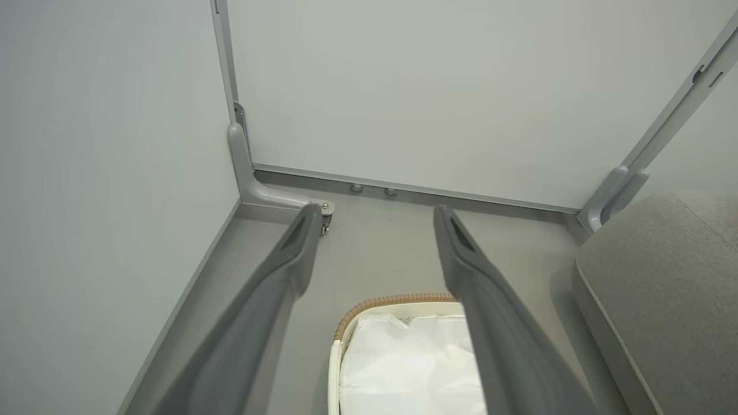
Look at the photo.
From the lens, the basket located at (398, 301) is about 16.5 in away.
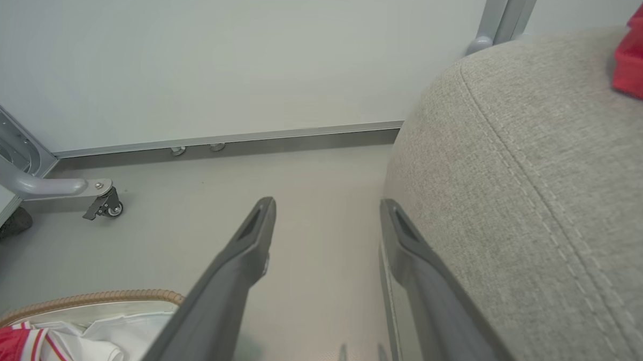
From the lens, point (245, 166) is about 24.6 in away.
